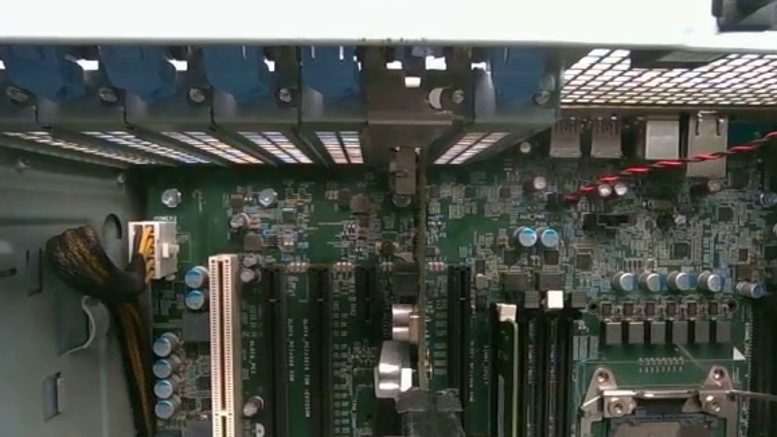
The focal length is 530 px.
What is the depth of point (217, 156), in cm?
19.1
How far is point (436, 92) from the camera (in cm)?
12.4
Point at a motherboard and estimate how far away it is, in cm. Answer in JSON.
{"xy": [584, 320], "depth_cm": 24.2}
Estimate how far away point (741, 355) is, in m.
0.246
